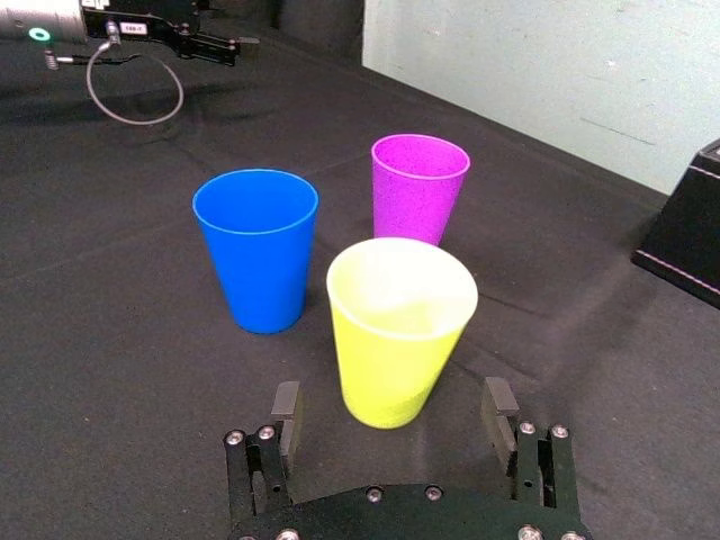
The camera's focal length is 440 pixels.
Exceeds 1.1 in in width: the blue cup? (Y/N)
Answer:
Y
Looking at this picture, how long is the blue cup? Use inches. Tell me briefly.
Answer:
3.8 in end to end.
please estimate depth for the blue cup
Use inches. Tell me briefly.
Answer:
Depth: 8.5 in.
